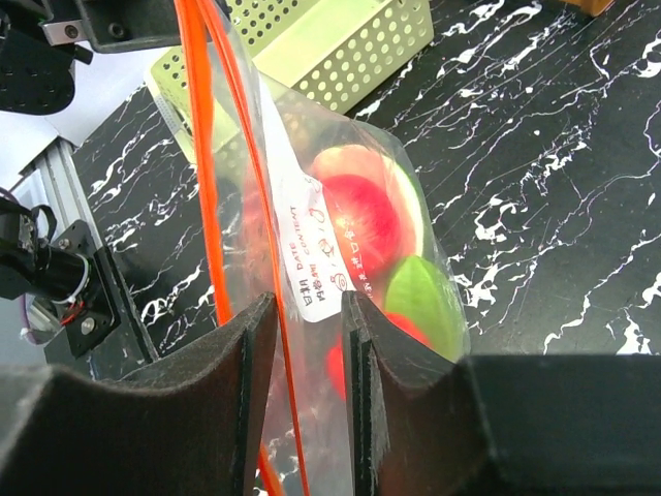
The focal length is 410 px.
Input: What is the depth value of point (484, 251)?
Output: 33.0 cm
Input: In this picture, how far from the camera is point (427, 122)?
Output: 40.0 cm
Input: What's the camera depth reading for point (19, 310)?
Output: 55.4 cm
